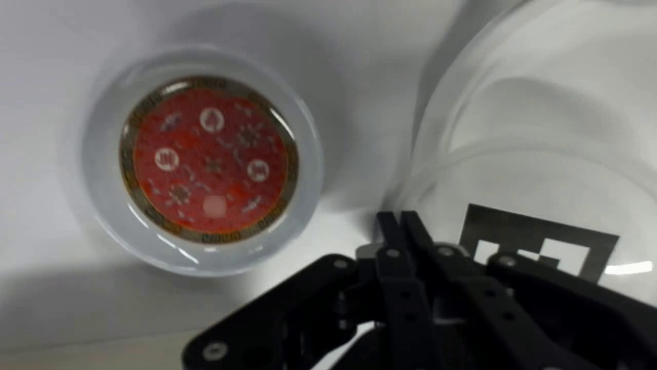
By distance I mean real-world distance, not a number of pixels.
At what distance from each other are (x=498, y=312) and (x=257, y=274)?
0.113 m

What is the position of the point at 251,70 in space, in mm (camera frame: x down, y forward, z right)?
(-45, 143, -30)

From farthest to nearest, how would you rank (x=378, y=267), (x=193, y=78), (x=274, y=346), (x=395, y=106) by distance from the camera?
(x=395, y=106) → (x=193, y=78) → (x=378, y=267) → (x=274, y=346)

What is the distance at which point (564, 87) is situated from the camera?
0.517 feet

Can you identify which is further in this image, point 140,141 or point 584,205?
point 584,205

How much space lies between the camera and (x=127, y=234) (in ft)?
0.491

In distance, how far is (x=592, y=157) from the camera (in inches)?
6.54

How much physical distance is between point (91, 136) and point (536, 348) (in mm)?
157

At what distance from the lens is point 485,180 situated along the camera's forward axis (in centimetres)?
16.9

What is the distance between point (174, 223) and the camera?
0.152m

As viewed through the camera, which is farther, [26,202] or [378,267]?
[26,202]

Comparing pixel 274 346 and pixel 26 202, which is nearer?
pixel 274 346

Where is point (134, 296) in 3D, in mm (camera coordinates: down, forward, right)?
(48, 167, -87)

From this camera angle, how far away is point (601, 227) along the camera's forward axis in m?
0.173

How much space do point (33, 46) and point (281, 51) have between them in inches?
3.37

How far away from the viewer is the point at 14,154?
141mm

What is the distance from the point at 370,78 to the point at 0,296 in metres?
0.178

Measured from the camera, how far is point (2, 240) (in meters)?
0.150

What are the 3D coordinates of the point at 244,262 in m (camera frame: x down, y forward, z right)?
(0.031, 0.157, -0.036)

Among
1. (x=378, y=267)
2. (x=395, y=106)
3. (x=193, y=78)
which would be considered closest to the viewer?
(x=378, y=267)

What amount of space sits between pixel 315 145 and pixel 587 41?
0.118 metres

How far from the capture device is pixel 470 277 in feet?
0.348

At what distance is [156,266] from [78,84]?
79 mm
